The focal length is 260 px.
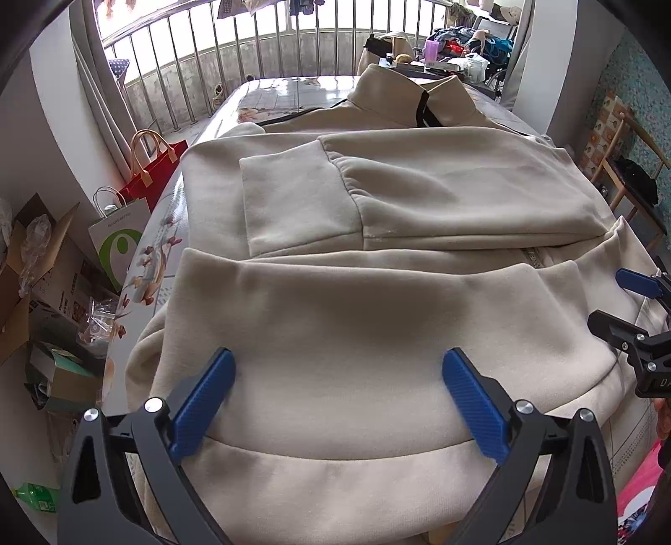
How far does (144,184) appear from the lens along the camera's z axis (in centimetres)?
68.6

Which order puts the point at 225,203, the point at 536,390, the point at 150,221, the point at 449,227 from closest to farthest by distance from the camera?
the point at 536,390
the point at 449,227
the point at 225,203
the point at 150,221

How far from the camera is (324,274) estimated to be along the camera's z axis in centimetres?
11.9

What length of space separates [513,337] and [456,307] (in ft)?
0.127

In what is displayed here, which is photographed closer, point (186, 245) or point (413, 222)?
point (413, 222)

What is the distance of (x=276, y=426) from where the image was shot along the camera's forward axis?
3.62 inches

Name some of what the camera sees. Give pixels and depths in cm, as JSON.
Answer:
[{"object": "table", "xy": [285, 90], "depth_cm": 36.5}, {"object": "beige jacket", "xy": [378, 201], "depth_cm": 14.2}]

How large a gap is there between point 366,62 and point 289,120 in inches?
65.58

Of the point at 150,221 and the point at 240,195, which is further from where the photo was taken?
the point at 150,221

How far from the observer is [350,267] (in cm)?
12.1

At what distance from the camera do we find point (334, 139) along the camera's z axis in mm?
186

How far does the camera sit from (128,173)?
0.700 metres

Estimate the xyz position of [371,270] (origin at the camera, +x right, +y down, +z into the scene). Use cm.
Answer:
(1.7, -0.6, 12.1)

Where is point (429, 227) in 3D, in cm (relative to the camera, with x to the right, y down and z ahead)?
(5.2, -3.1, 13.7)

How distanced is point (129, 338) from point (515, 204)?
0.953 feet

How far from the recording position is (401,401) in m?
0.099

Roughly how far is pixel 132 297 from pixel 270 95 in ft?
1.292

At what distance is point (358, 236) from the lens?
0.448ft
